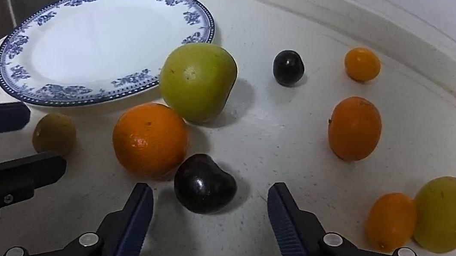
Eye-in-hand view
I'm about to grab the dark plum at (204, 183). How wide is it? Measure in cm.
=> Roughly 2.9cm.
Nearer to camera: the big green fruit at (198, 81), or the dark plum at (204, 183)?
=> The dark plum.
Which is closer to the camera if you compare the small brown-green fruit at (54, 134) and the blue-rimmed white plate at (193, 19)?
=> The small brown-green fruit.
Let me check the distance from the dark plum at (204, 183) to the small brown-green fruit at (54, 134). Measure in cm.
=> Roughly 8.8cm.
